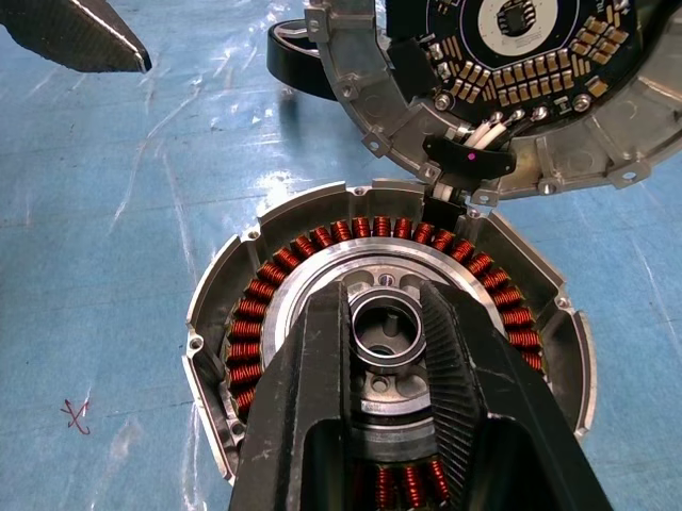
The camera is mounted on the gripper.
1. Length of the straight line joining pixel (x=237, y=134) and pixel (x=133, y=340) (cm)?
10.4
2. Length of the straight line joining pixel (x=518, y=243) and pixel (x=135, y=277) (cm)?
12.4
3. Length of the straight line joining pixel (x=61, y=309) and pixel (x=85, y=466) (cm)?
5.3
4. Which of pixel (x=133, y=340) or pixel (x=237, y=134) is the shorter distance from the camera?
pixel (x=133, y=340)
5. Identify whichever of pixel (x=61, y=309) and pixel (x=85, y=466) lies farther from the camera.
pixel (x=61, y=309)
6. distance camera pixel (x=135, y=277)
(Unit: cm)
14.6
